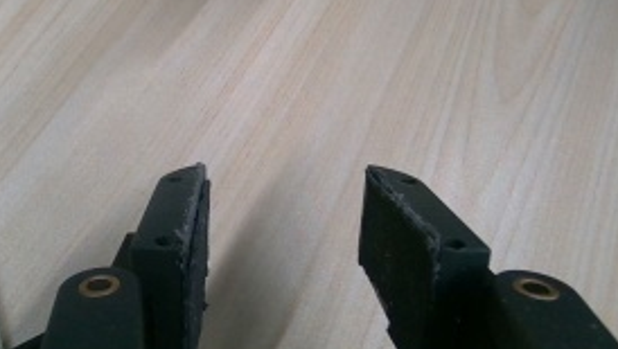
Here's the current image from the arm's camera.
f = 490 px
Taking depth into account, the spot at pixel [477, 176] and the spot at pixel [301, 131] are 5.8 cm apart.
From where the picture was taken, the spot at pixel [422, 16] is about 18.1 cm away.
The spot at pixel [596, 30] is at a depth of 20.2 cm.
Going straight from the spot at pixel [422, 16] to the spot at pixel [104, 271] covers 15.0 cm.
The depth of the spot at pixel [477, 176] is 16.2 cm.
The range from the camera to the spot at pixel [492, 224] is 15.6 cm.
